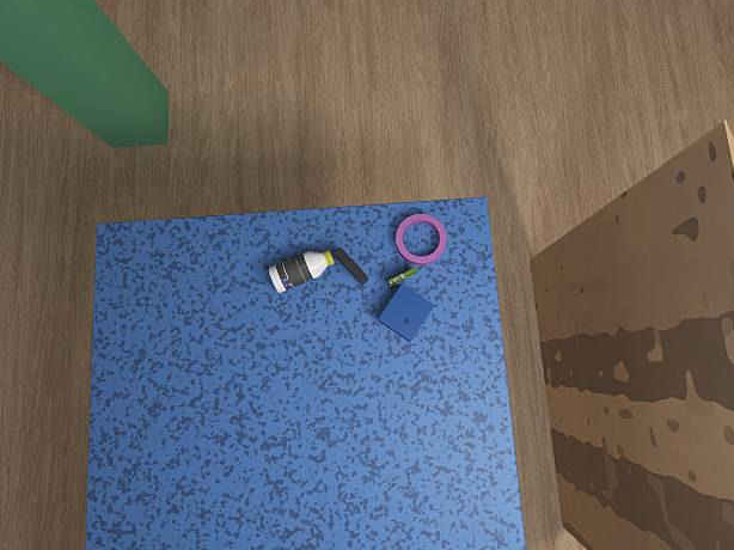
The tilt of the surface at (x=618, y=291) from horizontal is 90 degrees.
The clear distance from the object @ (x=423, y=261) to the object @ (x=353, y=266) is 8.3cm.
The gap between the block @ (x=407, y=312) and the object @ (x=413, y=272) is 0.9cm.
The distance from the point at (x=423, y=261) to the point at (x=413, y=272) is 3.8cm.
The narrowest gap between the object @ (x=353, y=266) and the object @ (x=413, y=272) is 4.0cm.
